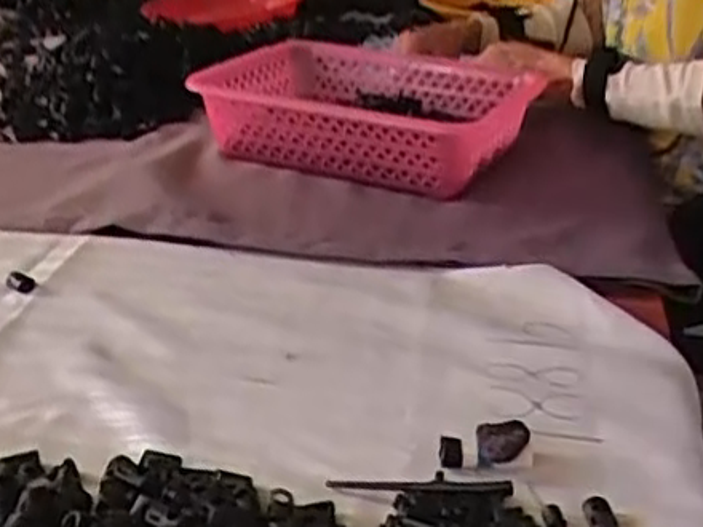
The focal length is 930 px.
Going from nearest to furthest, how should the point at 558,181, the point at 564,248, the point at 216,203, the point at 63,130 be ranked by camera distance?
the point at 564,248 → the point at 558,181 → the point at 216,203 → the point at 63,130

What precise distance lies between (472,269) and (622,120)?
0.147 meters

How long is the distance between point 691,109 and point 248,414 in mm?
320

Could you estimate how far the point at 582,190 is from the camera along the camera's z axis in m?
0.672

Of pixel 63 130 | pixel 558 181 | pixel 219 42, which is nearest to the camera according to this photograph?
pixel 558 181

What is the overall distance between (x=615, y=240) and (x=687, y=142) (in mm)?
81

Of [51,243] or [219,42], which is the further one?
[219,42]

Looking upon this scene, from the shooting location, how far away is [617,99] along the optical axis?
0.608m

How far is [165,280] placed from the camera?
25.38 inches

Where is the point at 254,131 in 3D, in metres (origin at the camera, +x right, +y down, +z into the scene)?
(-0.082, -0.112, 0.796)

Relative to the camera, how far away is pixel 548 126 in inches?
26.33

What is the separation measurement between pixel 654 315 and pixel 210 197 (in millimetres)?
414

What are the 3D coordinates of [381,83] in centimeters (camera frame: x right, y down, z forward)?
(2.7, -16.1, 83.5)

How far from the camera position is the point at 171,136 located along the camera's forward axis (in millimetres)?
891

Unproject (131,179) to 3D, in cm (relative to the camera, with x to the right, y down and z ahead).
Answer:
(-17.6, -6.7, 74.8)

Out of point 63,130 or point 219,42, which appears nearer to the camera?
point 63,130

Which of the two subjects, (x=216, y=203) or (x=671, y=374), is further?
(x=216, y=203)

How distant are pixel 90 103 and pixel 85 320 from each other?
1.222 ft

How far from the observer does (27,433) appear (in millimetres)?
497

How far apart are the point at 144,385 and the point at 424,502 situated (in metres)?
0.188

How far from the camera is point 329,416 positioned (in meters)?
0.507

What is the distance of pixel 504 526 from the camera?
0.417 m

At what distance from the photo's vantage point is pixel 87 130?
89.4 cm
